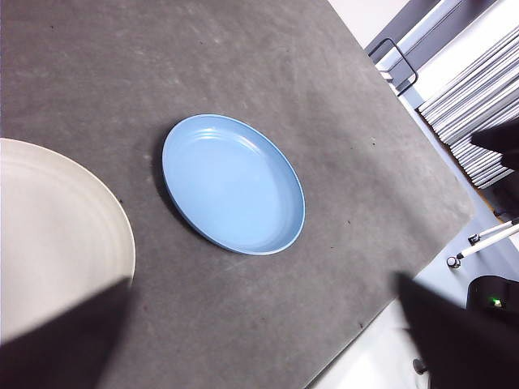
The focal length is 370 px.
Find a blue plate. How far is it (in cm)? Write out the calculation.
Pixel: (233, 182)
Endpoints: (174, 126), (291, 244)
Apparent size = √((291 − 174)² + (244 − 126)²) = 166 px
True size ≈ 19.6 cm
Distance = focal length × true size / apparent size = 370 × 19.6 / 166 = 43.7 cm
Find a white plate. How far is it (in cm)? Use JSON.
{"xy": [57, 235], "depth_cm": 31.9}
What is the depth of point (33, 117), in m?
0.364
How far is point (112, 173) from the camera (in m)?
0.382
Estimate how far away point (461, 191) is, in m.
0.908
